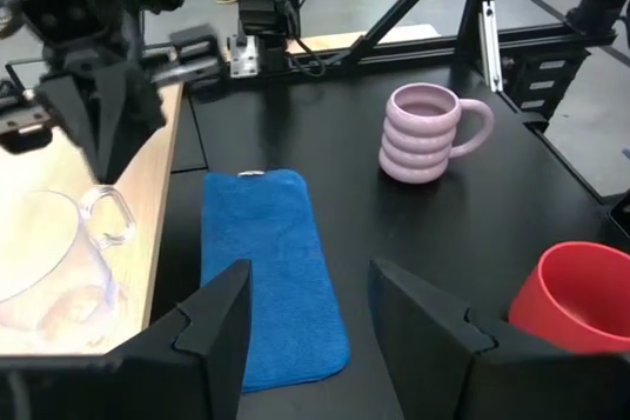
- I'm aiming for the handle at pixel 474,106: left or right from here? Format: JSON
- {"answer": "right"}
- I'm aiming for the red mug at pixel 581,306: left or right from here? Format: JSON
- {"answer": "right"}
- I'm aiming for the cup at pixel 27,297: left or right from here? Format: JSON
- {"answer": "left"}
